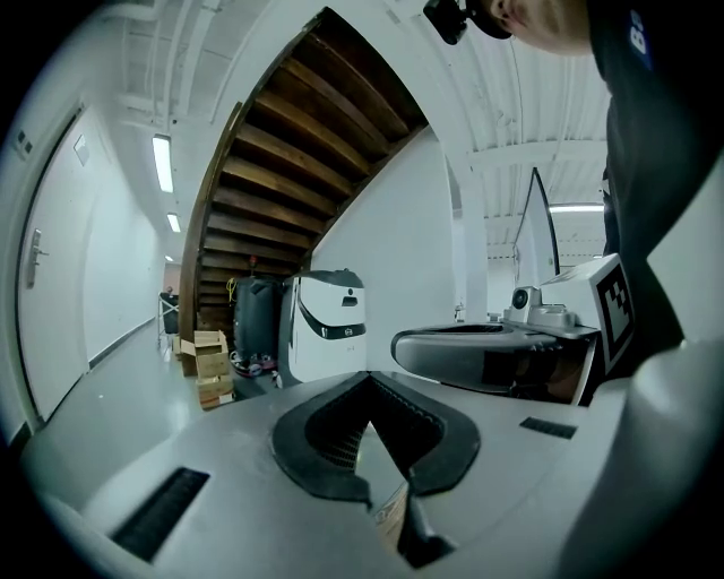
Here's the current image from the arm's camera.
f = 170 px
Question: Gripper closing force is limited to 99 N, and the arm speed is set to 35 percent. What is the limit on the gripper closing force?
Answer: The gripper closing force is limited to 99 N.

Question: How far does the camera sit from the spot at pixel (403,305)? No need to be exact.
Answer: roughly 137 cm

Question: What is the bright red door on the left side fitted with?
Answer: The door on the left is white, not red, and it has a metal handle.

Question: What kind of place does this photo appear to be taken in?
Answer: It is an indoor space with white walls, a hallway and a pale, smooth floor.

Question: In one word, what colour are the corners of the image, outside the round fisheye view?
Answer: Black

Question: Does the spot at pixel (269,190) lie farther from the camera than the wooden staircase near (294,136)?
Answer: yes

